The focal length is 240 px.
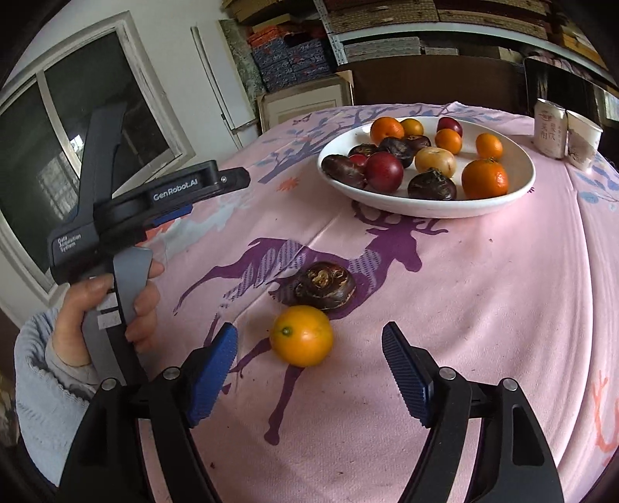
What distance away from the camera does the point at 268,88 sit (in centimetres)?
128.5

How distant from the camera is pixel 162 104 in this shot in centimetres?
92.0

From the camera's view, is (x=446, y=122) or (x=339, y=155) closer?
(x=339, y=155)

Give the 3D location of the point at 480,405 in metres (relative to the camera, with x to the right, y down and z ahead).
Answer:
(0.058, 0.048, 0.055)

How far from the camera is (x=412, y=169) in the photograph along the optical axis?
24.3cm

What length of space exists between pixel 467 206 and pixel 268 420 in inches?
7.55

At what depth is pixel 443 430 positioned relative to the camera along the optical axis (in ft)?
0.149

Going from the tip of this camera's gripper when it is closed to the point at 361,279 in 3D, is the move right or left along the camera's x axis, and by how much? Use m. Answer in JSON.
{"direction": "right", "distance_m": 0.036}

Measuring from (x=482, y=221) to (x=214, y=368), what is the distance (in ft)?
0.731

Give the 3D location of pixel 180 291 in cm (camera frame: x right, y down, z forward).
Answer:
(-14.0, 3.0, 22.9)

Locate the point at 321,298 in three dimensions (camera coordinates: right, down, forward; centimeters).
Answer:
(0.7, 2.1, 14.7)

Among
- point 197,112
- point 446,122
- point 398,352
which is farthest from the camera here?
point 197,112

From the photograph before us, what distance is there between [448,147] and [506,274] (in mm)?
181

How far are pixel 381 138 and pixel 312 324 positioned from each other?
0.262 meters

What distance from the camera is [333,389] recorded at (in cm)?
12.3

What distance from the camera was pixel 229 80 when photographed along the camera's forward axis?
1093 millimetres

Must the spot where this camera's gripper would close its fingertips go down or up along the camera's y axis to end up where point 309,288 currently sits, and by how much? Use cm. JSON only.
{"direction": "up", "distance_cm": 2.1}

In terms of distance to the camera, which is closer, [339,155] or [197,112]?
[339,155]

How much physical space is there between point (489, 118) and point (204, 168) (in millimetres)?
534

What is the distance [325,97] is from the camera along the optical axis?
1037mm

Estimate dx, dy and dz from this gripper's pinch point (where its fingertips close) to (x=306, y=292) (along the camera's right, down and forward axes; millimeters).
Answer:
(-4, -18, 23)

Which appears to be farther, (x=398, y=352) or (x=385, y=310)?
(x=385, y=310)

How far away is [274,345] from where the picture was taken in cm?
12.7

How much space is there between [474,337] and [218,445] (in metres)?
0.172

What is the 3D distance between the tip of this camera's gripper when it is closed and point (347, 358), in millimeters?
29

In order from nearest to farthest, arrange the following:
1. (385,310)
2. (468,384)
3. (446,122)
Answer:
(468,384) < (385,310) < (446,122)

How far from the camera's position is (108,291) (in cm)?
12.0
